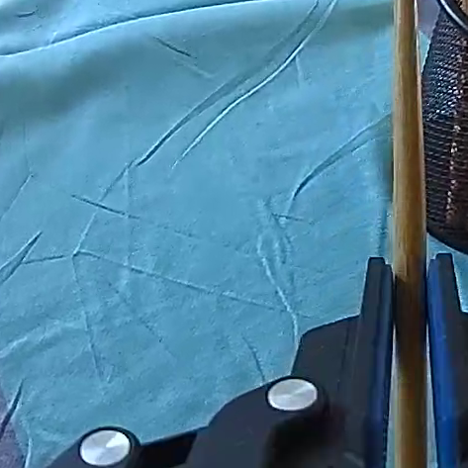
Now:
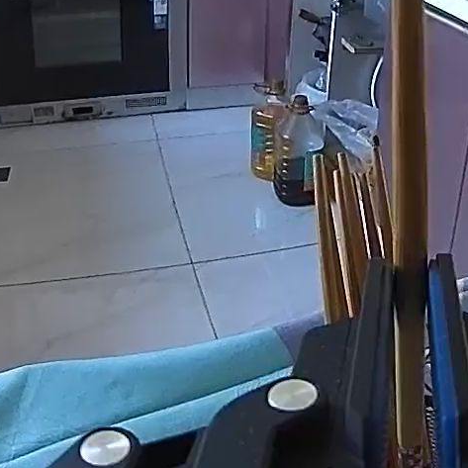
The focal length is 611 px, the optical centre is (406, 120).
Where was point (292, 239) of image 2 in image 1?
out of view
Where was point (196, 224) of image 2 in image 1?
out of view
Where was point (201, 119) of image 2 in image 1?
out of view
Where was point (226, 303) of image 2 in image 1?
hidden
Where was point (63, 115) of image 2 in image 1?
out of view
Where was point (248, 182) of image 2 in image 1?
out of view
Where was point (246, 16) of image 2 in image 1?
out of view
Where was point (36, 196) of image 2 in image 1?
out of view
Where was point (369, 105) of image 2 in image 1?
out of view
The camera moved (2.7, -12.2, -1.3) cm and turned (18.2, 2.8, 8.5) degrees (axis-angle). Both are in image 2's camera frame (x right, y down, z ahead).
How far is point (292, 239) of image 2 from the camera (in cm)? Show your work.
Match in image 1: out of view, so can't triangulate
Depth by eye ≈ 178.2 cm
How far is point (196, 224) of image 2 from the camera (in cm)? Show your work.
Match in image 1: out of view, so can't triangulate
Depth by eye ≈ 178.9 cm
